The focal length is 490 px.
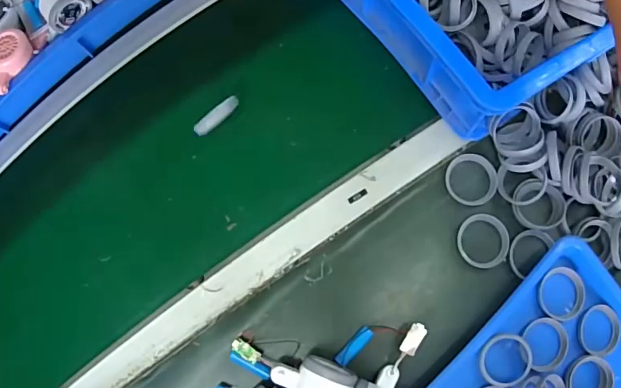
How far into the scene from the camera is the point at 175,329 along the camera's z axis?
522mm

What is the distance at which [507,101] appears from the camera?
17.40 inches

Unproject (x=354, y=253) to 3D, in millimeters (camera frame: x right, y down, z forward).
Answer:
(48, 65, 530)

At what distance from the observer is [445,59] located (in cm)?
45.6

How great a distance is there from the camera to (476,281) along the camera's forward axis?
516 millimetres

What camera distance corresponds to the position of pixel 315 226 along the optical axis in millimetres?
540

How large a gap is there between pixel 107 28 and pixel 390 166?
40.8 cm

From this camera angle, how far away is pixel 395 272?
1.712 feet

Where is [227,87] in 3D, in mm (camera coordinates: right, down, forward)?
(-98, -129, 574)

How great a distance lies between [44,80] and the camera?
1.901 ft

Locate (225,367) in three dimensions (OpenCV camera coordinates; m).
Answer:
(-0.096, 0.190, 0.514)

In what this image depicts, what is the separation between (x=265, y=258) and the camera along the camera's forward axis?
53.4 centimetres

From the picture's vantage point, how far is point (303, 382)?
1.507 feet
